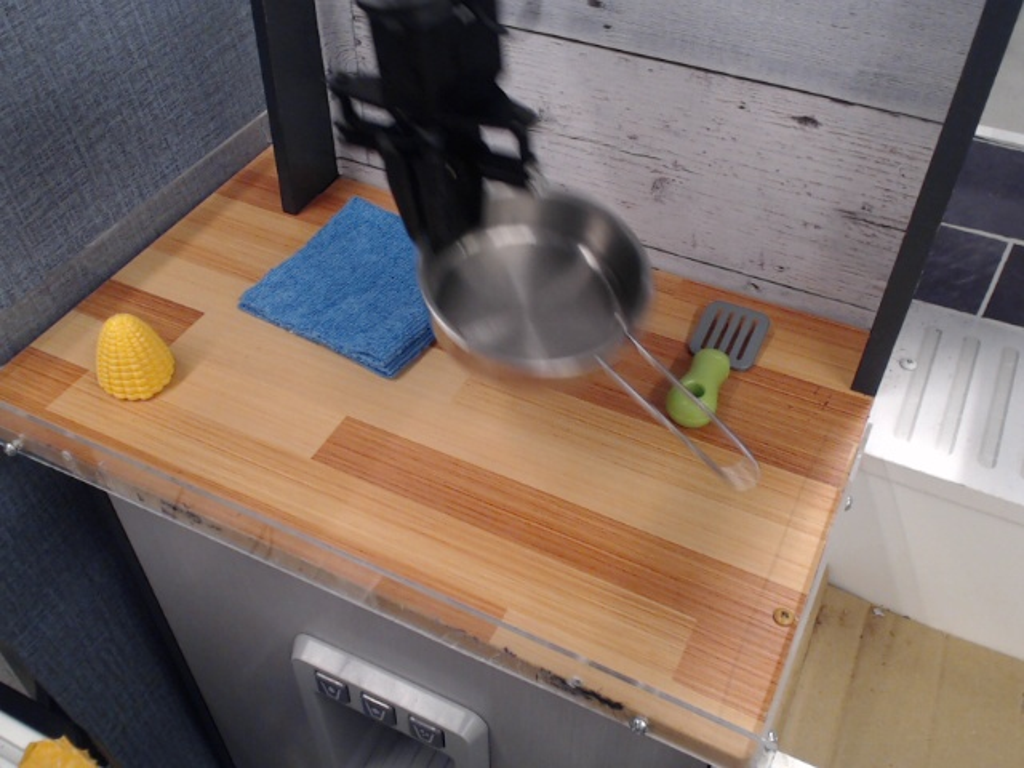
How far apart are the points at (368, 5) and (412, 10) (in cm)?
1.6
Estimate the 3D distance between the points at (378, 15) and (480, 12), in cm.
4.2
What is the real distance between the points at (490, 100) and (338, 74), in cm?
7.6
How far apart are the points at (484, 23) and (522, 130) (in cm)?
5.3
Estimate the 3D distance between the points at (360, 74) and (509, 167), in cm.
8.6
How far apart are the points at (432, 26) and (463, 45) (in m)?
0.020
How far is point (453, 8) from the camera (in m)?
0.362
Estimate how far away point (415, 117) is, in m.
0.376
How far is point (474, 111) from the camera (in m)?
0.370
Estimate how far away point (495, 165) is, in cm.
37.6
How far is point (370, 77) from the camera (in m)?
0.405
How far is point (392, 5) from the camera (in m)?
0.343
